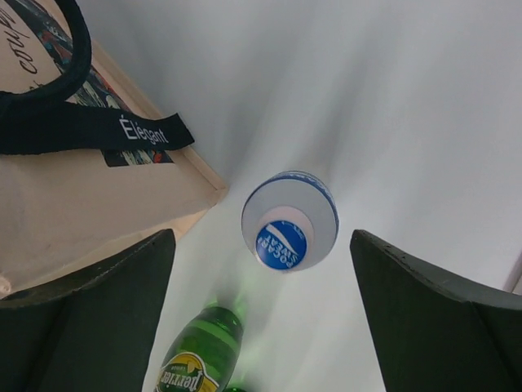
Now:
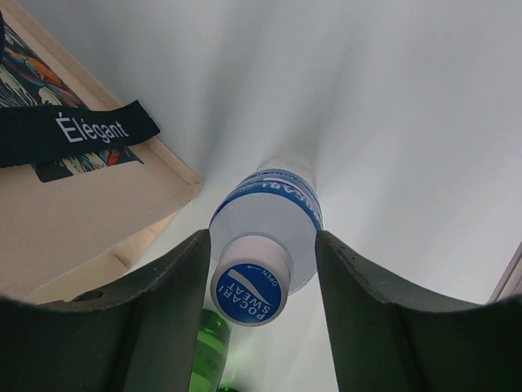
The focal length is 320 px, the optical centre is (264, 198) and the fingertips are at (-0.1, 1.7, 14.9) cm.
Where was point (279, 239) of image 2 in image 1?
[306, 213]
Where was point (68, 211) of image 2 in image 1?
[126, 191]
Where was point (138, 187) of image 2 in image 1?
[175, 184]
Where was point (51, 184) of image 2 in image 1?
[114, 169]
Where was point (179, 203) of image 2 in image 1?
[207, 204]
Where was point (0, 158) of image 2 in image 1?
[83, 141]
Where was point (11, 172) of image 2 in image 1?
[87, 154]
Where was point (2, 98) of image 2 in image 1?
[83, 99]
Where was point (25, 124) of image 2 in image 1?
[99, 119]
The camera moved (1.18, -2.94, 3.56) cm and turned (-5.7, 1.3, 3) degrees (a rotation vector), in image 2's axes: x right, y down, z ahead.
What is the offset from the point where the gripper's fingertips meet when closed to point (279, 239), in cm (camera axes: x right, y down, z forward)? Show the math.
In image 1: (306, 213)
Lens distortion: small
With the camera's turn undone = (306, 213) rotated by (5.7, -1.3, -3) degrees = (299, 179)
Parallax in y = 179 - 239 = -60 px
Pixels from centre = 179 - 198 = -19 px
Depth = (focal length * move down - pixels from centre * move ahead) / parallax = (320 * (-2.94) - (-19) * 3.56) / (-60) = (-940.8 - (-67.64)) / (-60) = -873.16 / (-60) = 14.6 cm
Right of the camera = (x - centre x) * depth / focal length = (279 - 264) * 14.6 / 320 = 0.7 cm
Down from the camera = (y - centre y) * depth / focal length = (239 - 198) * 14.6 / 320 = 1.9 cm
From the fingertips = (right, down, depth) - fingertips = (0.7, 1.9, 14.6) - (-0.1, 1.7, 14.9) = (0.8, 0.2, -0.3) cm
Between the fingers? yes
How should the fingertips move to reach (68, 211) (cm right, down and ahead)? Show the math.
In image 1: (126, 191)
Lens distortion: small
With the camera's turn undone = (126, 191) rotated by (5.7, -1.3, -3) degrees = (115, 166)
Parallax in x = 115 - 68 = 47 px
Pixels from centre = 115 - 264 = -149 px
Depth = (focal length * move right - pixels from centre * move ahead) / parallax = (320 * 1.18 - (-149) * 3.56) / 47 = (377.6 - (-530.44)) / 47 = 908.04 / 47 = 19.3 cm
Right of the camera: about -12.0 cm
Down from the camera: about 0.8 cm
From the fingertips = (right, down, depth) - fingertips = (-12.0, 0.8, 19.3) - (-0.1, 1.7, 14.9) = (-11.9, -0.9, 4.4) cm
Between the fingers? no
